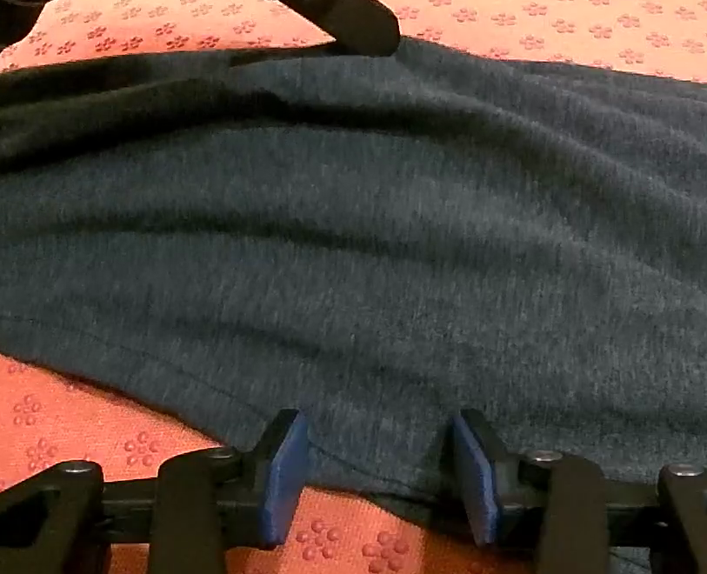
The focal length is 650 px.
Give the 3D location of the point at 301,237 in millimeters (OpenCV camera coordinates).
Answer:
(-16, -15, 201)

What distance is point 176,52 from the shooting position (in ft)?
0.873

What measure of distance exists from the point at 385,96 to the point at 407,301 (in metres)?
0.076

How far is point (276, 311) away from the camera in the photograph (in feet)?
0.620

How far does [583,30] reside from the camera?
0.267 metres

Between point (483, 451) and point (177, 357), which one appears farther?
point (177, 357)

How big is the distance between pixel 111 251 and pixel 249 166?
0.056 meters

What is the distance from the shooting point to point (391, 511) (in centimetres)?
16.4

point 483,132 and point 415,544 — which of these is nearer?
point 415,544

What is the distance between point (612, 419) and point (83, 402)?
0.512 feet

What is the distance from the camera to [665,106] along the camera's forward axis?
222 mm

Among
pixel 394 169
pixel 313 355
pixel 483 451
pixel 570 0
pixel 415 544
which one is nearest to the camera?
pixel 483 451

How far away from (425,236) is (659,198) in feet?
0.245

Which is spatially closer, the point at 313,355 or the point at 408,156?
the point at 313,355

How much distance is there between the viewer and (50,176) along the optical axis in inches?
9.19

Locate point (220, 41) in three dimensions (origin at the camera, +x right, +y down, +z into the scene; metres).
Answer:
(-0.064, -0.116, 0.289)

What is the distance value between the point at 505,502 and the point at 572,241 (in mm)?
107

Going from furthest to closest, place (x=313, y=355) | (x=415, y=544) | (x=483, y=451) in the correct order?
(x=313, y=355) → (x=415, y=544) → (x=483, y=451)

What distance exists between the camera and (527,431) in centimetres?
16.1

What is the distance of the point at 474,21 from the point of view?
277 millimetres

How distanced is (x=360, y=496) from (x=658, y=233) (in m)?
0.117

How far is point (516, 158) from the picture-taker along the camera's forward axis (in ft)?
0.658

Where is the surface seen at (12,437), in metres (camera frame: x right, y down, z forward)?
(-0.111, 0.049, 0.187)
